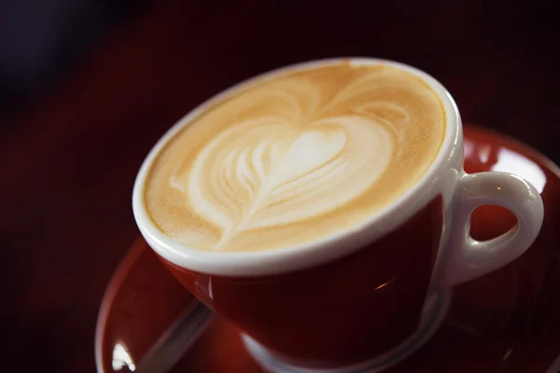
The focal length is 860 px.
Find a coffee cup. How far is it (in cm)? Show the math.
Position in the image: (326, 209)
Endpoints: (133, 203), (541, 214)
Span in pixels = √((541 − 133)² + (214 − 203)²) = 408 px
Actual span ≈ 11.8 cm
Depth = focal length × actual span / span in pixels = 860 × 11.8 / 408 = 24.9 cm
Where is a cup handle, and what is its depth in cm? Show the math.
Position in the image: (497, 247)
Endpoints: (447, 286), (521, 178)
Span in pixels = √((521 − 447)² + (286 − 178)²) = 131 px
Actual span ≈ 3.7 cm
Depth = focal length × actual span / span in pixels = 860 × 3.7 / 131 = 24.3 cm
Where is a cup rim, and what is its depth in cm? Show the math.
Position in the image: (315, 247)
Endpoints: (149, 244), (460, 141)
Span in pixels = √((460 − 149)² + (244 − 141)²) = 328 px
Actual span ≈ 8.5 cm
Depth = focal length × actual span / span in pixels = 860 × 8.5 / 328 = 22.3 cm
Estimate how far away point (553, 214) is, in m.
0.27
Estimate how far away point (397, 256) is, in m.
0.23
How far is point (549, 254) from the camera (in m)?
0.27
